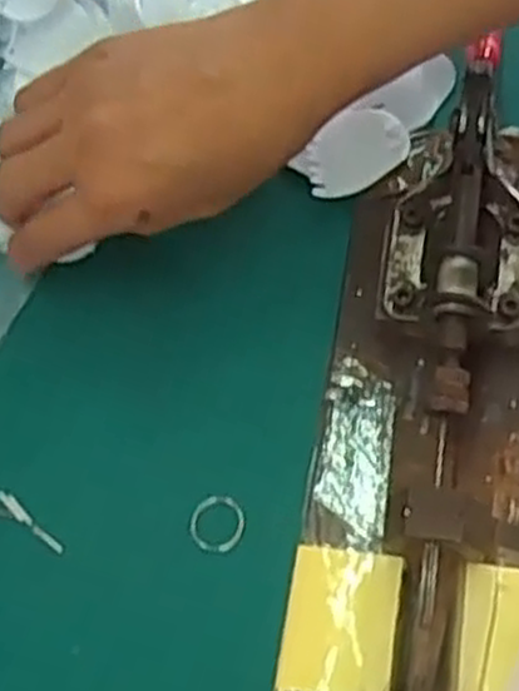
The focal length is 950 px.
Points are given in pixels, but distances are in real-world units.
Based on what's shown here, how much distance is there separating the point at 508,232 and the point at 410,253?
39 mm

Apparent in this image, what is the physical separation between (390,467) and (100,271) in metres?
0.156

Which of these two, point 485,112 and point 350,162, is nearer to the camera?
point 485,112

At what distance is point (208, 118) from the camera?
13.37 inches

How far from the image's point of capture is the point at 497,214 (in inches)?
14.56

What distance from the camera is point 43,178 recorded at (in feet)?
1.231

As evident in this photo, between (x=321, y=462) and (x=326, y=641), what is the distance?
6.5cm

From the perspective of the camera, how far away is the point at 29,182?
1.249 ft

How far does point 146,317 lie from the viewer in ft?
1.438

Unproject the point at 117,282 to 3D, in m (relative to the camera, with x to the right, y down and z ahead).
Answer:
(-0.063, -0.029, 0.431)

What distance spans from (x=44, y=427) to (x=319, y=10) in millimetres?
216

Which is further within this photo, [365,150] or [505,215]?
[365,150]

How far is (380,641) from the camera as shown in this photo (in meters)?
0.342

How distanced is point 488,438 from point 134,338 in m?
0.167

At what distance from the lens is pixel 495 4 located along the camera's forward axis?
0.326 meters

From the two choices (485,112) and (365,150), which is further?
(365,150)

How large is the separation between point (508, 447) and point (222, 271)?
15.5cm

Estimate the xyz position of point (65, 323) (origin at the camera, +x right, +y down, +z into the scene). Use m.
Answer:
(-0.084, -0.010, 0.429)

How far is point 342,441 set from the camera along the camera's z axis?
37.5cm

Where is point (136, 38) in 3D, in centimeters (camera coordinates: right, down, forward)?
(-4.7, -11.7, 35.9)

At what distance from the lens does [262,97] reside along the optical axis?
0.335 m
